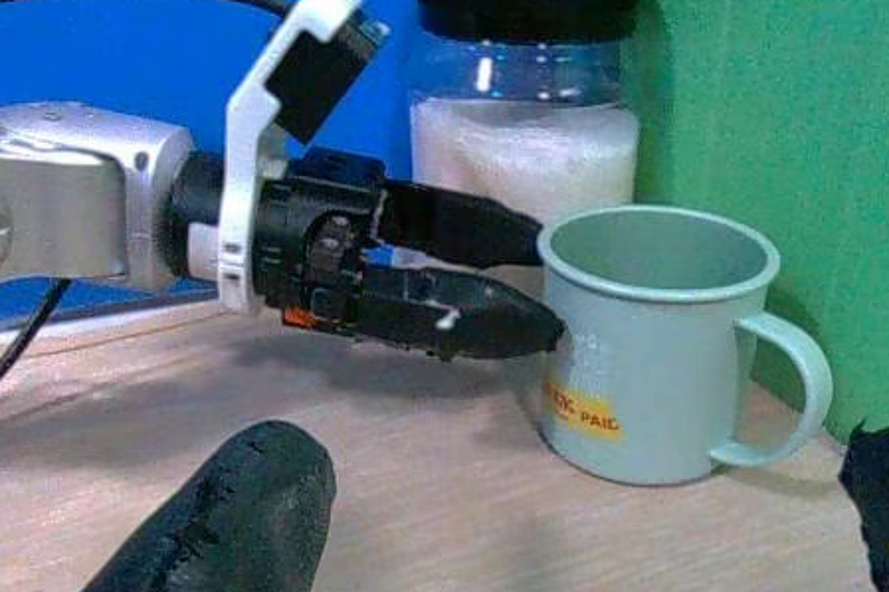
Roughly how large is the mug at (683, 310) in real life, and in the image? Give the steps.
Actual size ≈ 10.4 cm
Endpoints: (682, 208), (685, 481)
Apparent size = √((685 − 682)² + (481 − 208)²) = 273 px
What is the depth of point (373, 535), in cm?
27.0
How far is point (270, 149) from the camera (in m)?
0.263
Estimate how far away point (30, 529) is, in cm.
27.1
